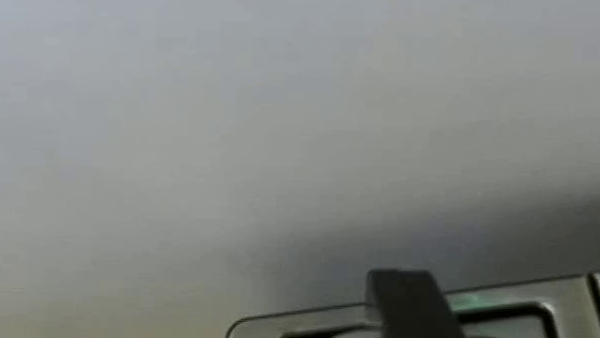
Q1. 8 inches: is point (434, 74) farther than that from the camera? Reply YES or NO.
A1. NO

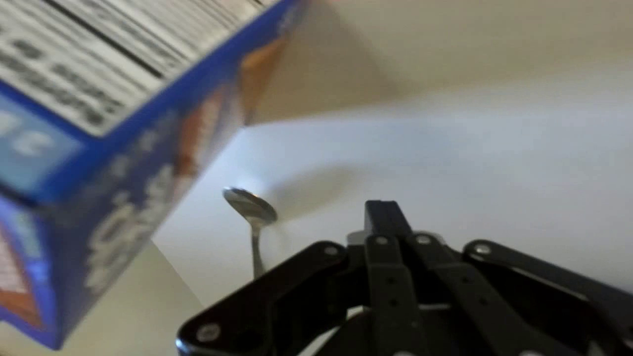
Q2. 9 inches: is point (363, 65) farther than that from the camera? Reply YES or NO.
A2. NO

